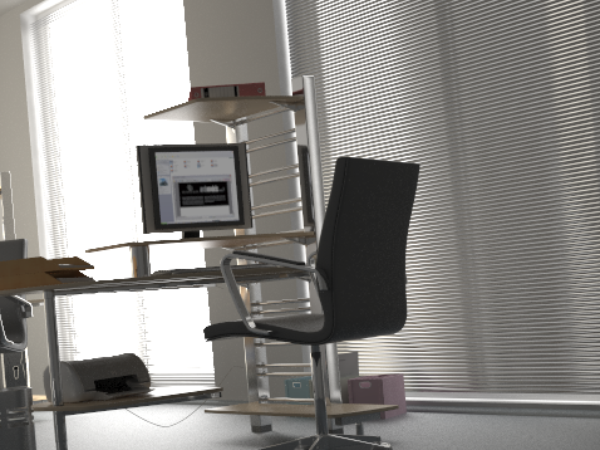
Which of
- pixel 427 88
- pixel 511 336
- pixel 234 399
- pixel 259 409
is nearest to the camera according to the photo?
pixel 259 409

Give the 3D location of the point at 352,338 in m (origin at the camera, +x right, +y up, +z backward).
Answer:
(0.17, -0.38, -3.77)

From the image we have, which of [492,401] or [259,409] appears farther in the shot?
[492,401]

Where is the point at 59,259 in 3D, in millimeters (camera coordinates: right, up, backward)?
(-958, -135, -4378)

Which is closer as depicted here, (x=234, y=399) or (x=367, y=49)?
(x=367, y=49)

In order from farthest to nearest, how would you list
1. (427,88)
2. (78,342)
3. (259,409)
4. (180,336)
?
(78,342)
(180,336)
(427,88)
(259,409)

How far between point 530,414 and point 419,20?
1.98 metres

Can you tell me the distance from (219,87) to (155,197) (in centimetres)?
56

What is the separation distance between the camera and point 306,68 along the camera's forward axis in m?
6.21

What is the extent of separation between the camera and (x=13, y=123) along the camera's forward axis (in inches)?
335

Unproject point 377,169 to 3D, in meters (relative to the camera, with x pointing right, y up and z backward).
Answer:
(0.25, 0.18, -3.76)

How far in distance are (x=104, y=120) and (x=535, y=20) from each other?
12.0ft

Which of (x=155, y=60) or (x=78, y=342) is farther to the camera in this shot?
(x=78, y=342)

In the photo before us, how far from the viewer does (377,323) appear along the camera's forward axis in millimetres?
3849

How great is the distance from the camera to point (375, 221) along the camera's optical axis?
3.82 metres

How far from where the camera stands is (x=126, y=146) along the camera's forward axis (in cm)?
767

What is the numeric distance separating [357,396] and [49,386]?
5.77ft

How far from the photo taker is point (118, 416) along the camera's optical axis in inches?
253

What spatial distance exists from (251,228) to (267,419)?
93 cm

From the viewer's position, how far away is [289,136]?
6.29 meters

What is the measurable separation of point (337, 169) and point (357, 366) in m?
2.26

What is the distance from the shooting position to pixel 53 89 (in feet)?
27.0

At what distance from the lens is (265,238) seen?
15.6 feet
